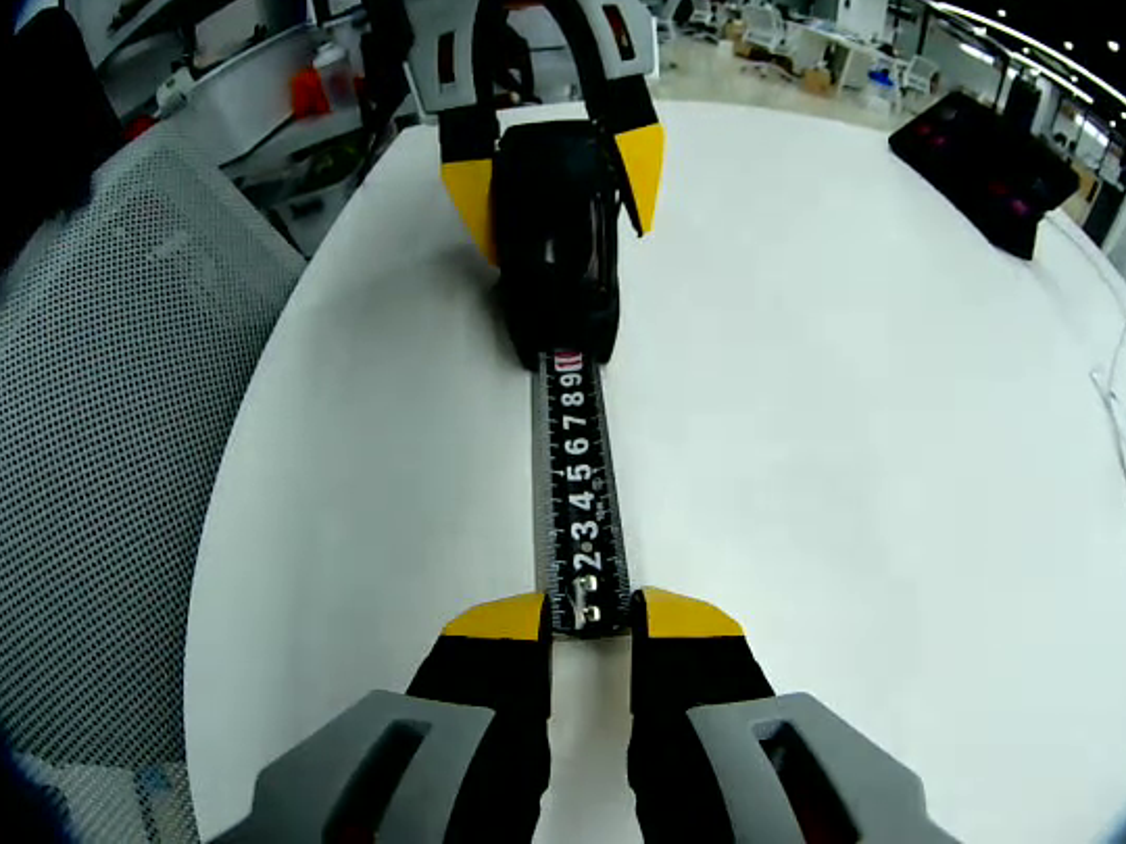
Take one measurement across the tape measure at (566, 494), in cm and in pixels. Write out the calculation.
True size ~ 2.6 cm
Opposite edges: (535, 499), (615, 488)
Apparent size = sqrt((615 - 535)**2 + (499 - 488)**2) = 81 px
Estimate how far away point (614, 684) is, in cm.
10.7
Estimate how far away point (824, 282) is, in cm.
21.1
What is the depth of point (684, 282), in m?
0.21
